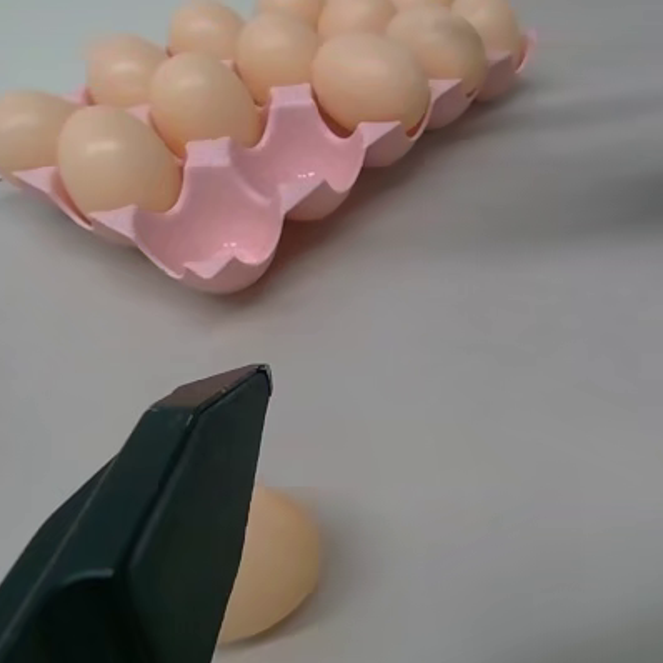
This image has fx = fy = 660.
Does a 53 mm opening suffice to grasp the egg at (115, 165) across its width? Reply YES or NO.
YES
